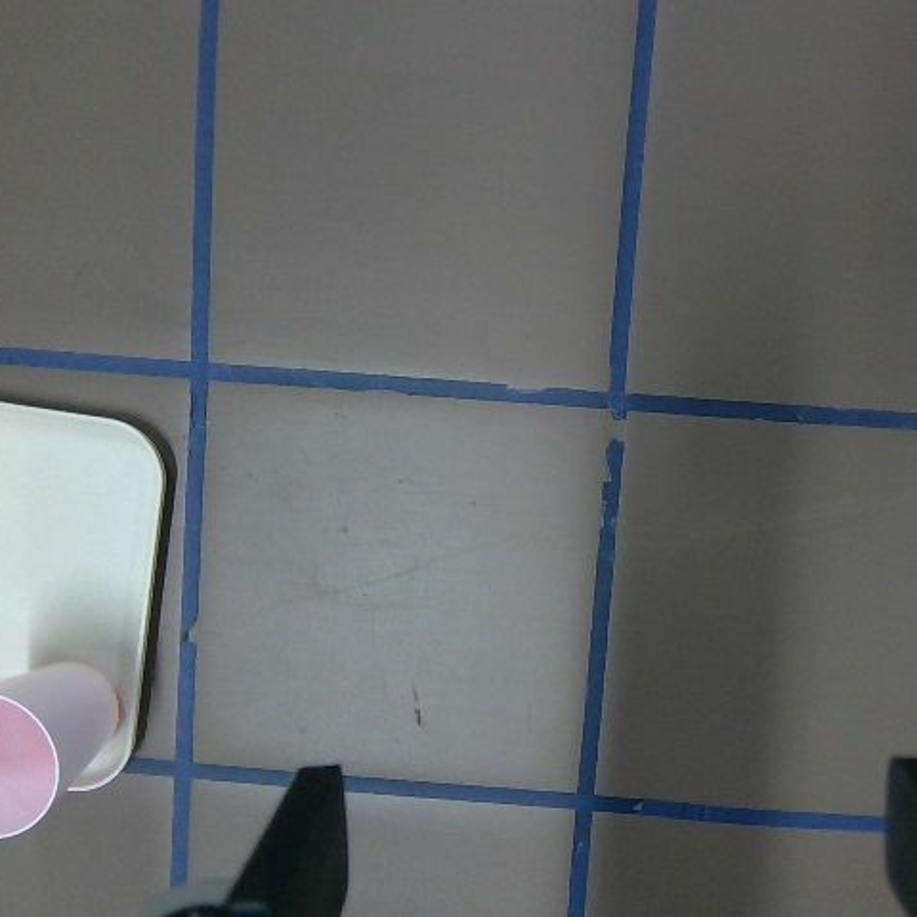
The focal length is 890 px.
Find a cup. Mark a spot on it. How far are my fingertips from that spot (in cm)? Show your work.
Where the fingertips would meet: at (610, 779), depth ≈ 16.0 cm
Cup: at (8, 746), depth ≈ 47.7 cm
Ahead = object depth − fingertip depth = 47.7 − 16.0 = 31.7 cm
Right of the fingertips ≈ -30.1 cm
Down from the fingertips ≈ 9.6 cm
Total distance = √(ahead² + right² + down²) = √(31.7² + (-30.1)² + 9.6²) = 44.8 cm
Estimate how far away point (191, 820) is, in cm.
53.5
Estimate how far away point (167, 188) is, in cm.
50.1
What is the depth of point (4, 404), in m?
0.51
